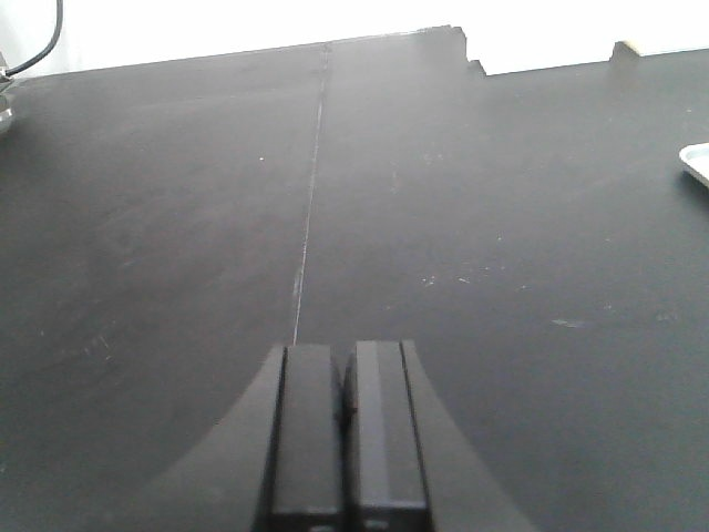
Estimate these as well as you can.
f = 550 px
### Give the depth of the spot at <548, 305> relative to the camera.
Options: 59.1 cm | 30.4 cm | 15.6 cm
30.4 cm

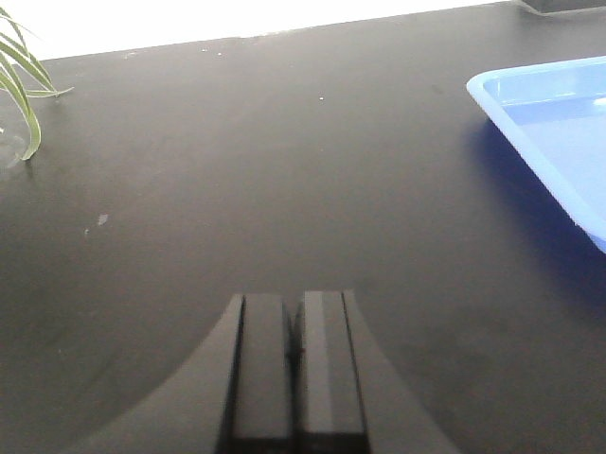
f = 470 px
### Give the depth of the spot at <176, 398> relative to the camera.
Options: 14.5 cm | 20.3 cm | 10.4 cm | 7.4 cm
7.4 cm

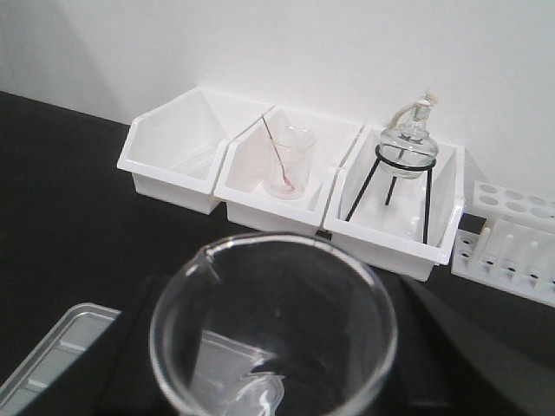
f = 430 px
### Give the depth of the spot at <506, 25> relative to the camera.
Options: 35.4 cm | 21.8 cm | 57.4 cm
57.4 cm

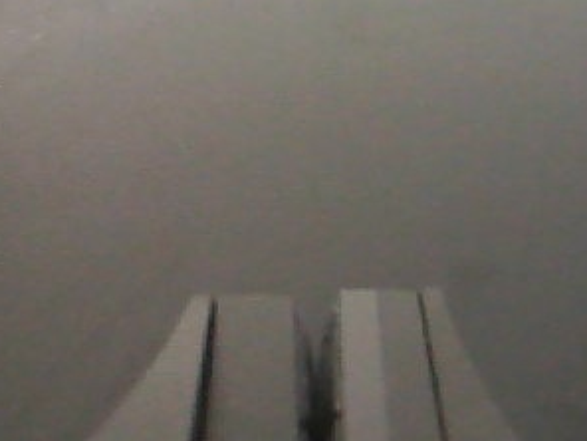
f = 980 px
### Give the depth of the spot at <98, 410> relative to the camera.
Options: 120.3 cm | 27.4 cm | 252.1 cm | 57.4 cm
27.4 cm

